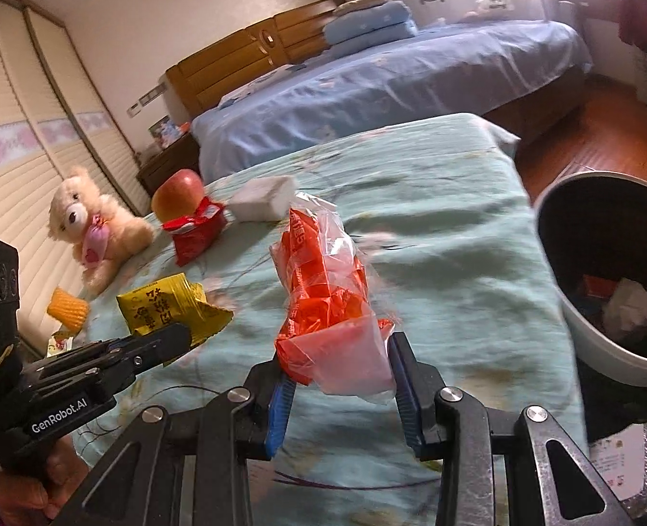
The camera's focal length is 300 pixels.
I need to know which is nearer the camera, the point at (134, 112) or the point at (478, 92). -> the point at (478, 92)
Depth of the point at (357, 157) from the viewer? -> 33cm
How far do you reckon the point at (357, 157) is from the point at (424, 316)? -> 23cm
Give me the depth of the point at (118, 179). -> 151cm
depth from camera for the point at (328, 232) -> 13cm
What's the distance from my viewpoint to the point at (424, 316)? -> 16cm
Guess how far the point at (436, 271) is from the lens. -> 17cm
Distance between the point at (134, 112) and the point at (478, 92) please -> 246cm
